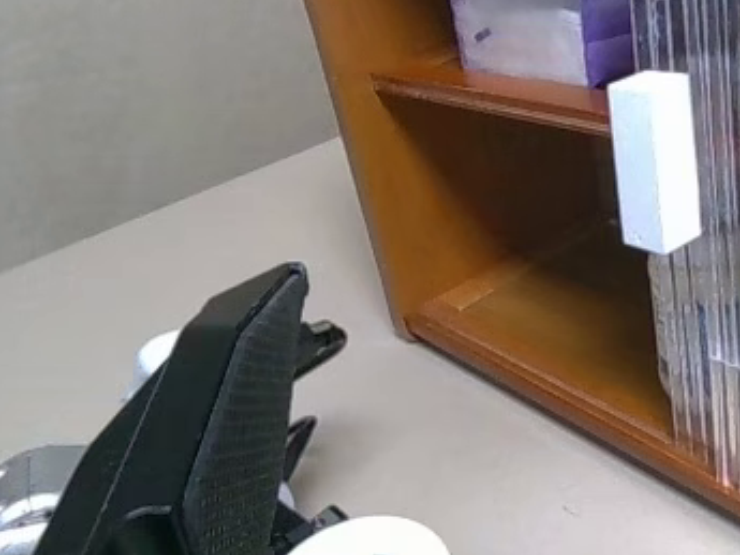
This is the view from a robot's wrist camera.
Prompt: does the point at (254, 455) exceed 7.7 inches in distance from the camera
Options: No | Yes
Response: No

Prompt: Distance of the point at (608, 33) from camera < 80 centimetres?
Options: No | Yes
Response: Yes

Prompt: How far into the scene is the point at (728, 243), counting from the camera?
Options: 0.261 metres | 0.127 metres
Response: 0.261 metres

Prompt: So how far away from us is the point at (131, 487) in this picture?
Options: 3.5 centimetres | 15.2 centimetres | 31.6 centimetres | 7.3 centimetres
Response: 7.3 centimetres

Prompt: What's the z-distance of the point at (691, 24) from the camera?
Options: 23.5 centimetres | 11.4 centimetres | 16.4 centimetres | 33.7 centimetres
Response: 23.5 centimetres

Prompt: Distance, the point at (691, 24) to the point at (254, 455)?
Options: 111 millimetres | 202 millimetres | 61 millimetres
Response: 202 millimetres

